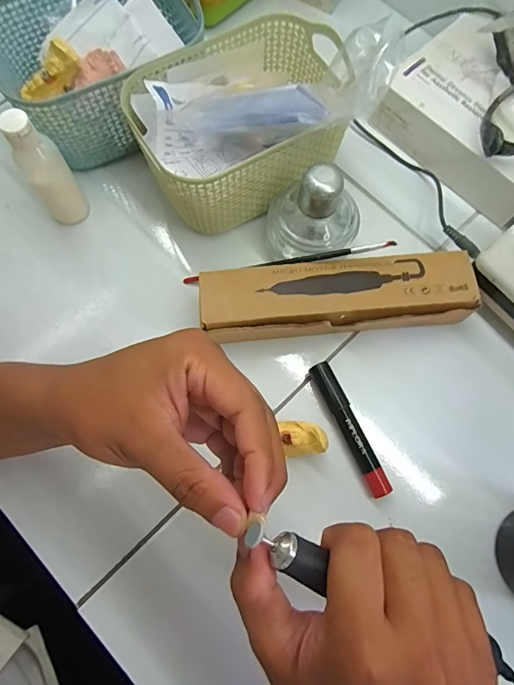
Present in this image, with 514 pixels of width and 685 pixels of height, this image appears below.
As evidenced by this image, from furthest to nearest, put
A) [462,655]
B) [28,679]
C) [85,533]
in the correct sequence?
1. [28,679]
2. [85,533]
3. [462,655]

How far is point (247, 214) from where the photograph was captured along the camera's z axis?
1.187 feet

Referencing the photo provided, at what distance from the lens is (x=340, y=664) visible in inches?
6.24

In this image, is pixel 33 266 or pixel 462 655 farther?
pixel 33 266

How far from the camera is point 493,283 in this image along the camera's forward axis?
0.321 m

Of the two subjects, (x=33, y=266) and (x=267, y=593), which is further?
(x=33, y=266)

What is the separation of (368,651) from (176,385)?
0.439 ft

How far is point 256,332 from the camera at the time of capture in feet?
1.055

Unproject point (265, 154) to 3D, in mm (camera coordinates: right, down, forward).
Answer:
(6, -136, 308)

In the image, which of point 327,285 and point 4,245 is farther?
point 4,245

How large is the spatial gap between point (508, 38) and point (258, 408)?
382 mm

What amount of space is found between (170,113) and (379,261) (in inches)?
7.81

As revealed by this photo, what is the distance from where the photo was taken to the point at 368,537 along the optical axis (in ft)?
0.590

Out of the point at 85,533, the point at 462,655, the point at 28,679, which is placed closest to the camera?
the point at 462,655

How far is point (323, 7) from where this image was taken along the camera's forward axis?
461 mm

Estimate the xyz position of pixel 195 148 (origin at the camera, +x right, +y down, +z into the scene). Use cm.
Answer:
(-5.3, -16.7, 36.8)

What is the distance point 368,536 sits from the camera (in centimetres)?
18.0

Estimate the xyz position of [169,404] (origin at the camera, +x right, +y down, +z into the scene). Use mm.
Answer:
(-41, 30, 196)

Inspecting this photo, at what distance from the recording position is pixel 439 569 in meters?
0.191

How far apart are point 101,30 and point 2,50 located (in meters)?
0.086

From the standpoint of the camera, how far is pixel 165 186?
31.9 centimetres

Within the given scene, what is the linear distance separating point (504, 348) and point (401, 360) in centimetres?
7.9
